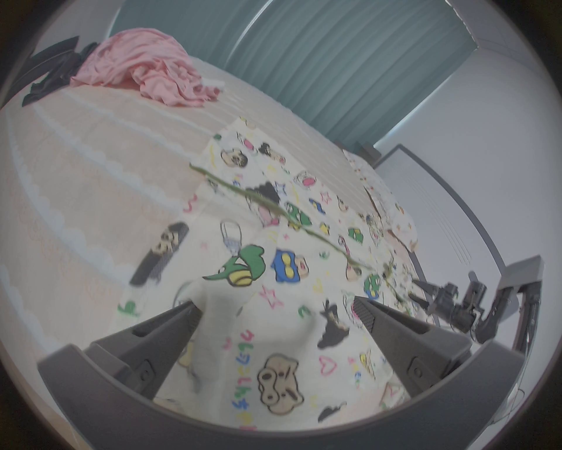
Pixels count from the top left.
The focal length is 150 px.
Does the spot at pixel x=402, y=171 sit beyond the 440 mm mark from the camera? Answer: yes
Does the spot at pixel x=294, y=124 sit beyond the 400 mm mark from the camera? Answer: yes
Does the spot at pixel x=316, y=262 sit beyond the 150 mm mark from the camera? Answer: yes
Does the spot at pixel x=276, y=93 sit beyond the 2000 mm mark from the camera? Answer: no
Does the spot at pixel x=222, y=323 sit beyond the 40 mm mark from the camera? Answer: yes
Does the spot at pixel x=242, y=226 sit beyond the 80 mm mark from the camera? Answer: yes
